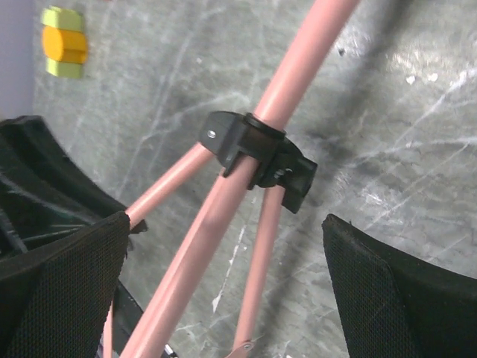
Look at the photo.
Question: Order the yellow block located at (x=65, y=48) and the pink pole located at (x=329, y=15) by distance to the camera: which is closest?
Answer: the pink pole

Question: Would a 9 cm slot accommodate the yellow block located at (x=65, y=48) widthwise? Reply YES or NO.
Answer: YES

